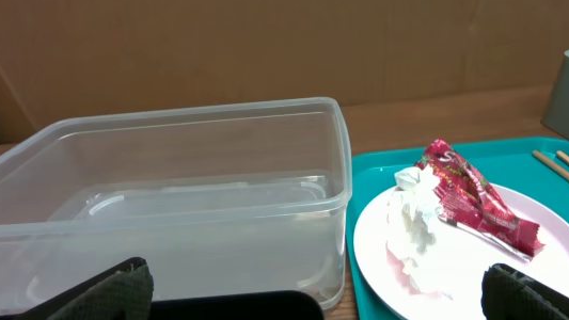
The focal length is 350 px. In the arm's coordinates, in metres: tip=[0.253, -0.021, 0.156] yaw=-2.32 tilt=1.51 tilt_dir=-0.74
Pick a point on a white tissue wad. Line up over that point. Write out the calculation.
White tissue wad: at (416, 209)
Where the gripper would land: below the picture
Offset right in the picture ≈ 0.075 m
Offset up in the picture ≈ 0.161 m
Picture right, in the arm's axes = (cos(yaw), sin(yaw)) = (cos(-2.32), sin(-2.32)) = (-0.681, -0.732)
Picture up, in the arm's axes = (-sin(yaw), cos(yaw)) = (0.732, -0.681)
Move = offset right × picture right + offset up × picture up = 0.075 × (-0.681, -0.732) + 0.161 × (0.732, -0.681) = (0.067, -0.165) m
Goal = tip + move = (0.253, -0.021) + (0.067, -0.165) = (0.320, -0.186) m
Length of the move = √(0.067² + (-0.165)²) = 0.178 m
Lined up before the move (within 0.02 m)? 0.178 ≥ 0.02, so no
